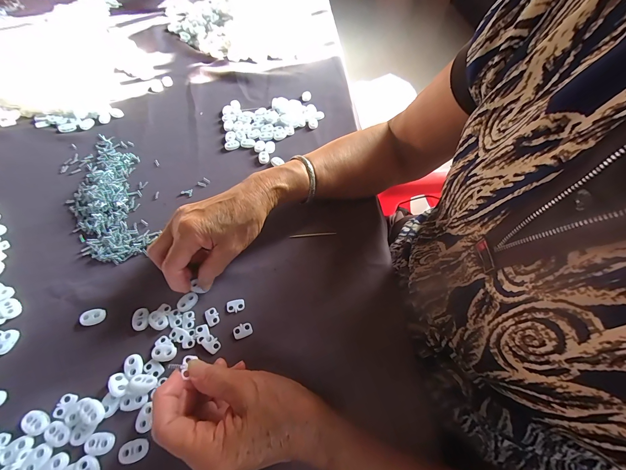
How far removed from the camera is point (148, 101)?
47.8 centimetres

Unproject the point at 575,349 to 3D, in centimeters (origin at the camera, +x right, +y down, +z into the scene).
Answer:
(14.2, 6.2, 14.8)

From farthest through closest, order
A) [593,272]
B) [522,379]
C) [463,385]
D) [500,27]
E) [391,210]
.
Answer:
[391,210] > [463,385] > [500,27] > [522,379] > [593,272]

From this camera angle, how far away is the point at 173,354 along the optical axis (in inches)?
10.47

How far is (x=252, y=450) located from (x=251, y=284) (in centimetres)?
15.9

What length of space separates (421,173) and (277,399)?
0.32m

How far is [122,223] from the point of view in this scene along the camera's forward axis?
0.34 metres

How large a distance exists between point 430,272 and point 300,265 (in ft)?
0.47

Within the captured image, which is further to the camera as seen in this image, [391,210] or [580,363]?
[391,210]

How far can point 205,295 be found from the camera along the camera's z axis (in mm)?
298

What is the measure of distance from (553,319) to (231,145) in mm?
417

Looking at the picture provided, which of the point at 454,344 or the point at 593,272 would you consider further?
the point at 454,344

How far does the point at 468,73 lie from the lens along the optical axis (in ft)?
0.79

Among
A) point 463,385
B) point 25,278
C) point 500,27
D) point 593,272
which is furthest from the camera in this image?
point 25,278

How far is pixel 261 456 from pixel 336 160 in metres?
0.29

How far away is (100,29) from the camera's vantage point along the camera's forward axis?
0.60 metres

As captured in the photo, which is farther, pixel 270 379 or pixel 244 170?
pixel 244 170

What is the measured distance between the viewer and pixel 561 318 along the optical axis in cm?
15.4

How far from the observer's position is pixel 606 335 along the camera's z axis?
0.14 meters

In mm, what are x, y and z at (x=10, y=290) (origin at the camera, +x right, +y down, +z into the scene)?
(-323, 59, 291)

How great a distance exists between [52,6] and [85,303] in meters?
0.78

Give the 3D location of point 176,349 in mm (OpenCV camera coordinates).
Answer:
(-135, 113, 270)

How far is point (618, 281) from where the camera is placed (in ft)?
0.43
